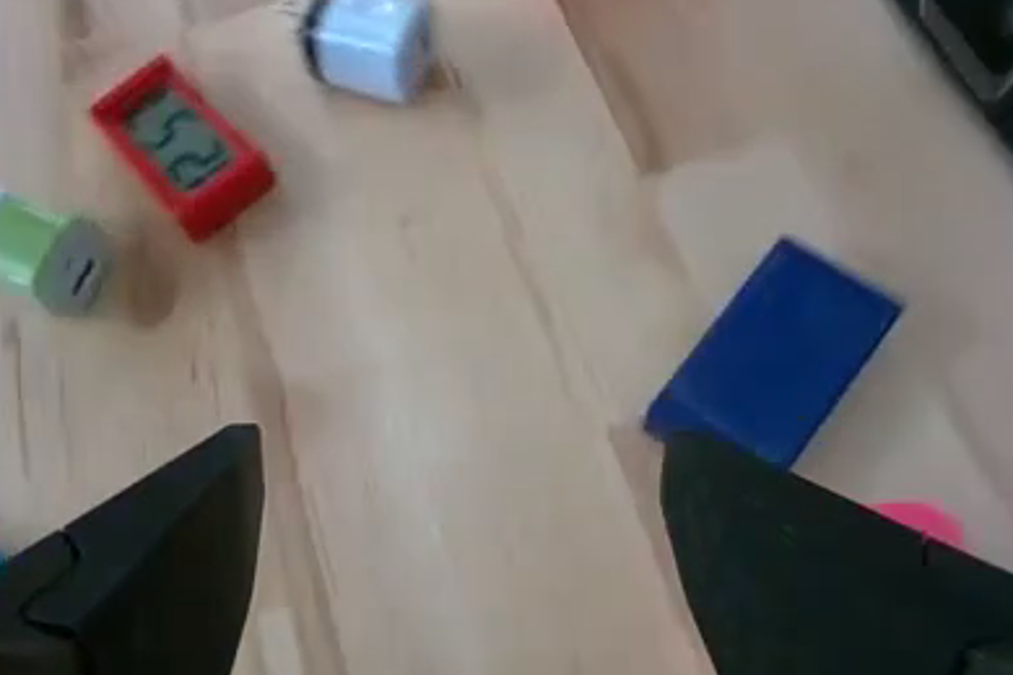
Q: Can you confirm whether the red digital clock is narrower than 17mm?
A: Nope.
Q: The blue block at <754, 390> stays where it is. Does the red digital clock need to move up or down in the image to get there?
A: Down.
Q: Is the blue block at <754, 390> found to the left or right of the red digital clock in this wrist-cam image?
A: Right.
